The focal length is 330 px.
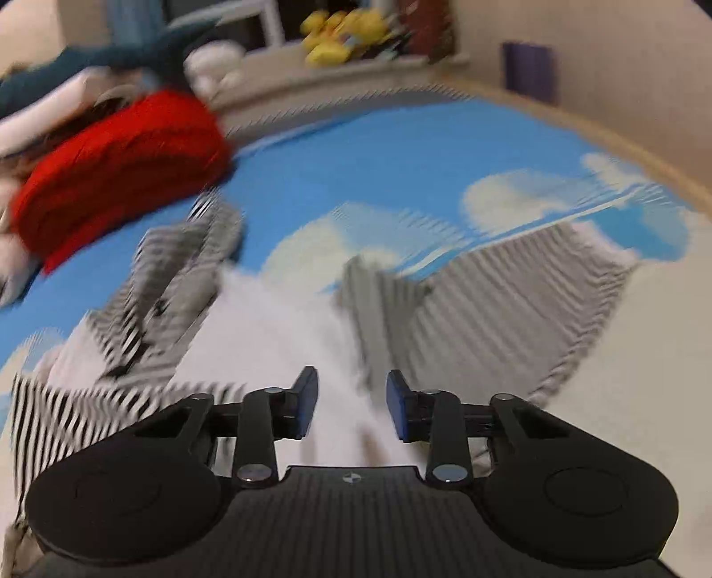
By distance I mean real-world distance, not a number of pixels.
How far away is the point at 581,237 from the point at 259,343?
42.6 cm

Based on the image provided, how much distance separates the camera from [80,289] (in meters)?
0.483

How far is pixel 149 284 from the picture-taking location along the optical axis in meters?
0.381

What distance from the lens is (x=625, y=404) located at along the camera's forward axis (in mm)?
207

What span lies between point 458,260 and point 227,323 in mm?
258

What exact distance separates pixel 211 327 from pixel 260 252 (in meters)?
0.146

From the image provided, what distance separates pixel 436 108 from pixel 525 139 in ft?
1.177

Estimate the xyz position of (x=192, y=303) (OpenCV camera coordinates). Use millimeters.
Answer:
(-192, 5, 364)

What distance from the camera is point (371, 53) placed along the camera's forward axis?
1.080 m

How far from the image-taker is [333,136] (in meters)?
0.782

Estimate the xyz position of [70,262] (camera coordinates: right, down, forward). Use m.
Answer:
(-0.670, -0.087, 0.574)

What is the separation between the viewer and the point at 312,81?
1015mm

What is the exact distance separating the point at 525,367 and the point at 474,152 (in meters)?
0.504

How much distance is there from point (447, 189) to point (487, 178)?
3.44 inches

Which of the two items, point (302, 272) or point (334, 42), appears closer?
point (302, 272)

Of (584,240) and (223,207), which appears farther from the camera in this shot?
(223,207)

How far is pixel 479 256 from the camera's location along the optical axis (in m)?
0.346

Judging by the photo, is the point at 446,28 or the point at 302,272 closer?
the point at 302,272

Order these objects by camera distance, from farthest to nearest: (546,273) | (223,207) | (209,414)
1. (223,207)
2. (546,273)
3. (209,414)

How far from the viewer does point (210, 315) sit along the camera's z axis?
359mm

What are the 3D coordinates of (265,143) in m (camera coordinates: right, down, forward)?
(-0.239, -0.427, 0.821)

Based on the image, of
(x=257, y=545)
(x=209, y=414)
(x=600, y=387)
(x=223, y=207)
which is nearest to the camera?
(x=257, y=545)

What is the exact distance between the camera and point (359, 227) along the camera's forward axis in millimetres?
453
